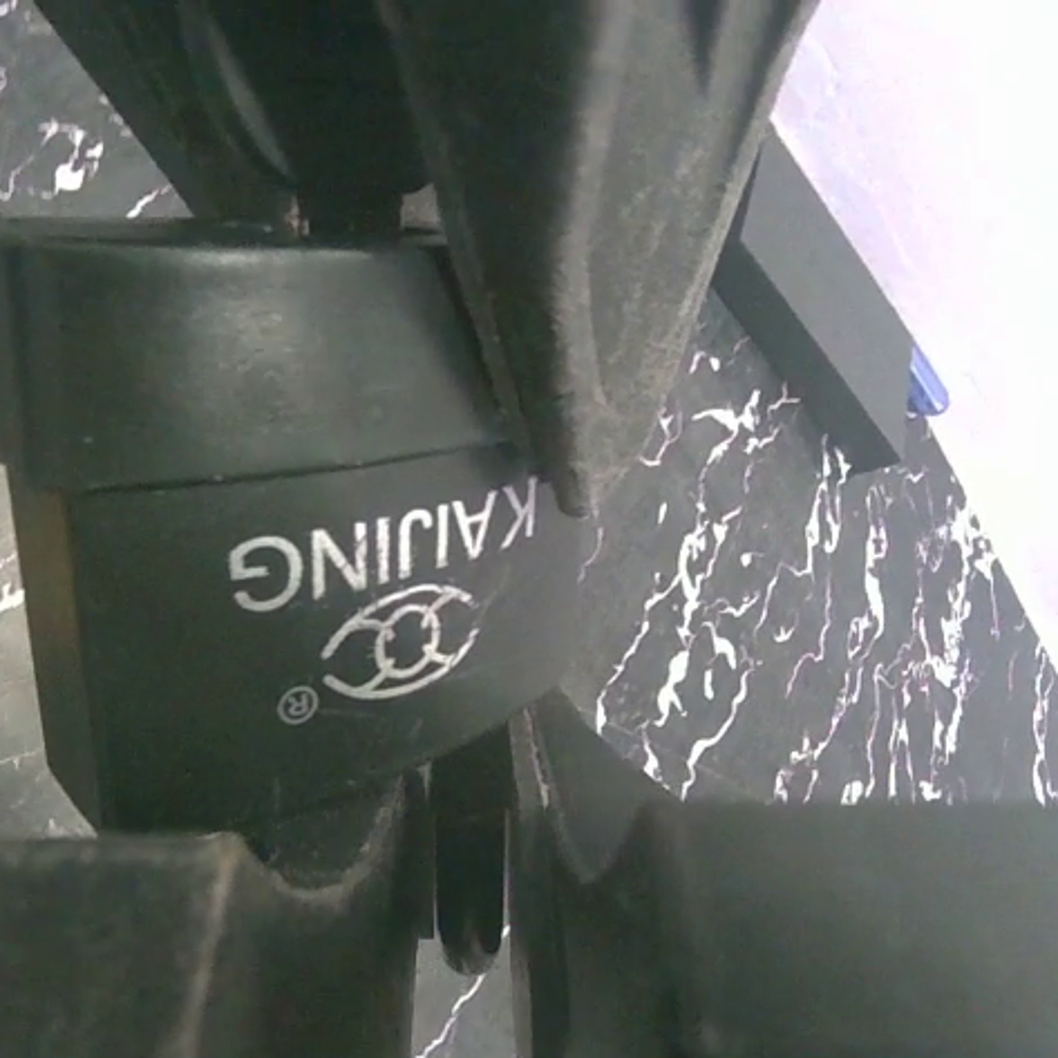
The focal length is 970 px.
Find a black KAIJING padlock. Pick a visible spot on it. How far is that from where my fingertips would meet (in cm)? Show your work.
Where the fingertips would meet: pixel (477, 671), depth ≈ 14.9 cm
Black KAIJING padlock: pixel (300, 546), depth ≈ 7.5 cm
Forward = object depth - fingertip depth = 7.5 - 14.9 = -7.4 cm
Right of the fingertips ≈ -1.3 cm
Down from the fingertips ≈ -1.9 cm
Distance = √(forward² + right² + down²) = √((-7.4)² + (-1.3)² + (-1.9)²) = 7.7 cm
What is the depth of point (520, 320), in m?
0.069
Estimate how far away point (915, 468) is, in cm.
57.8
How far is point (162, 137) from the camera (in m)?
0.083
